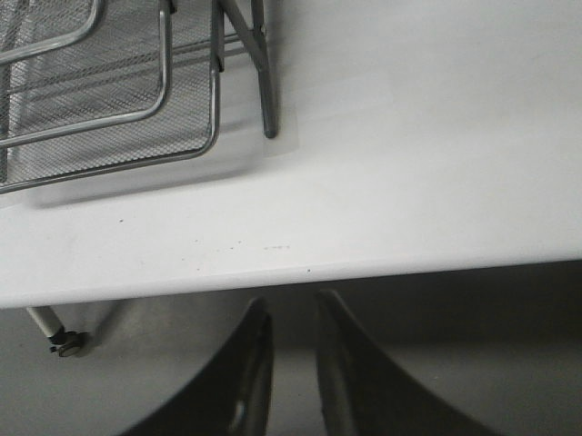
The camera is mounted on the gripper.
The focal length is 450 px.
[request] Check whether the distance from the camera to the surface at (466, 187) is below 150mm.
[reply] no
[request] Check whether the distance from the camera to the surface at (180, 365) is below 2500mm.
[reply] yes
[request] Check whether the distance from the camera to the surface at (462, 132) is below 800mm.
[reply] yes
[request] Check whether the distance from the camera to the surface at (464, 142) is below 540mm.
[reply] yes
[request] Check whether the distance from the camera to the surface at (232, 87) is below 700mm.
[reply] yes
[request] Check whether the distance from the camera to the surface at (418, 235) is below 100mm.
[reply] no
